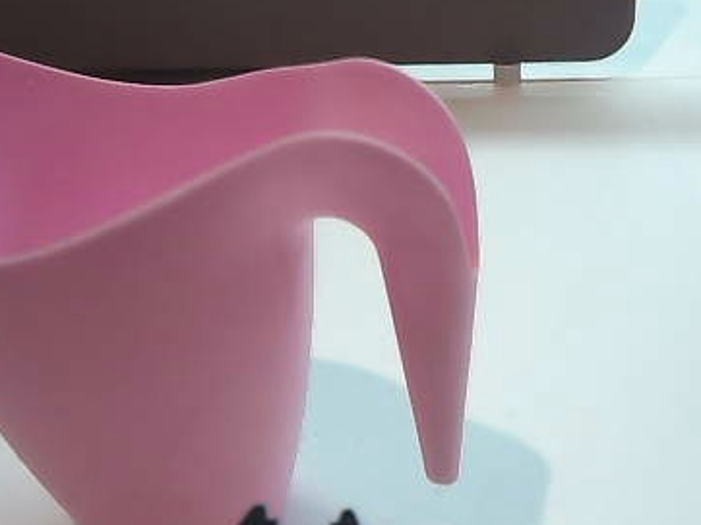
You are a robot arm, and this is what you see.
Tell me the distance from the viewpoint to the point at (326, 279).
~0.548 m

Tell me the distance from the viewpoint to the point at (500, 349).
~0.477 m

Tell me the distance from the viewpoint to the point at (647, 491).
~0.390 m

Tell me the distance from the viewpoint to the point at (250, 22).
~0.753 m

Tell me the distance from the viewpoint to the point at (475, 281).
~0.286 m

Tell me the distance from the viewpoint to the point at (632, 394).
~0.438 m

